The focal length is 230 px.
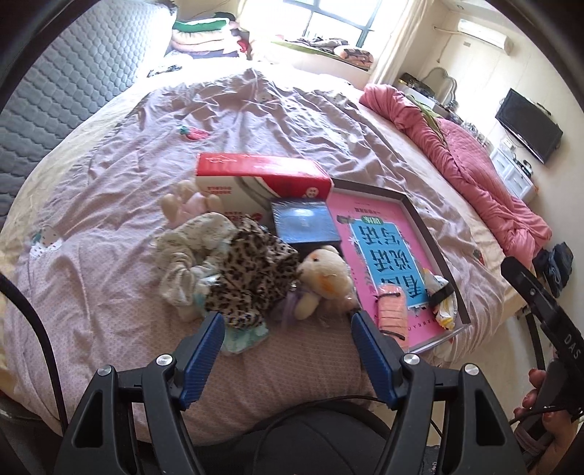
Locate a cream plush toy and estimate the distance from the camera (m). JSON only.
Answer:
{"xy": [324, 277], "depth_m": 0.211}

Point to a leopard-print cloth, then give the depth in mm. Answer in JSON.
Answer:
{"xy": [252, 266], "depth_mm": 193}

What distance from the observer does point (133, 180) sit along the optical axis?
0.292m

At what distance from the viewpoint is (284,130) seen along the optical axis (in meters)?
0.514

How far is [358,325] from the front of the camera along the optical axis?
104mm

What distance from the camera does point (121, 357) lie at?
0.162 m

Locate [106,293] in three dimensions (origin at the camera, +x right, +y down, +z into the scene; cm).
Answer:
(-20.6, 4.3, 18.7)

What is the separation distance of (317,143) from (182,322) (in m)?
0.511

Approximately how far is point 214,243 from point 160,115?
0.472 metres

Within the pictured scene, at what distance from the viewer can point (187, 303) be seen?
0.640ft

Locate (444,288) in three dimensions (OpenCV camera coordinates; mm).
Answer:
(242, 52, 288)

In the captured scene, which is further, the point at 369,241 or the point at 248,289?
the point at 369,241

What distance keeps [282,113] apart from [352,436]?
696 millimetres

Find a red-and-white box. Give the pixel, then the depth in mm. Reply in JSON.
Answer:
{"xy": [263, 179], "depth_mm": 255}

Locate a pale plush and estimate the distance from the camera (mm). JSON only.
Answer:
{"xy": [190, 206], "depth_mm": 218}

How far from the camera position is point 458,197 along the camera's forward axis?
0.666 m

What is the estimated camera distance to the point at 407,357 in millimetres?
73

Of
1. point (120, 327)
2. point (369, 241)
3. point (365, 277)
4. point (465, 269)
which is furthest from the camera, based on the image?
point (465, 269)

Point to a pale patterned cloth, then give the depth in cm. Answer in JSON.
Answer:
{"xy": [190, 251], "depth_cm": 21.2}

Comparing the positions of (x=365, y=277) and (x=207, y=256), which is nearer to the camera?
(x=207, y=256)

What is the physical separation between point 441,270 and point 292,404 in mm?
338

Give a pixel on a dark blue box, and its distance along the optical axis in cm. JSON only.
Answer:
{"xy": [304, 223], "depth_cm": 25.6}

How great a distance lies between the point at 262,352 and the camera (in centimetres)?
21.6
